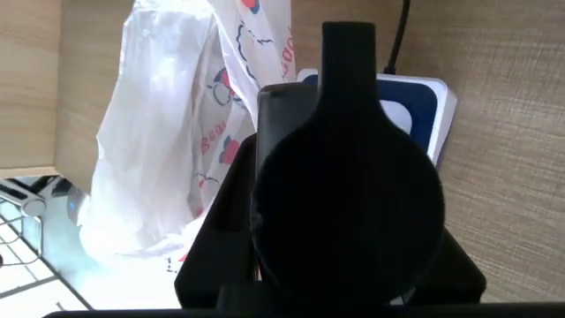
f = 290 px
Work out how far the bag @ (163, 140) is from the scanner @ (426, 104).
29.0 centimetres
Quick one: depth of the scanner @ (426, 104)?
17.6 centimetres
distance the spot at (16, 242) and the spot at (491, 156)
353.5 centimetres
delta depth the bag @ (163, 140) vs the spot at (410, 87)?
16.7 centimetres
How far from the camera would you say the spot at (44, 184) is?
160.3 centimetres
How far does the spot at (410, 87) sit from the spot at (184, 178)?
27.0 centimetres
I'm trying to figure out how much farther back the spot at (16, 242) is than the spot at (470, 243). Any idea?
234.9 centimetres
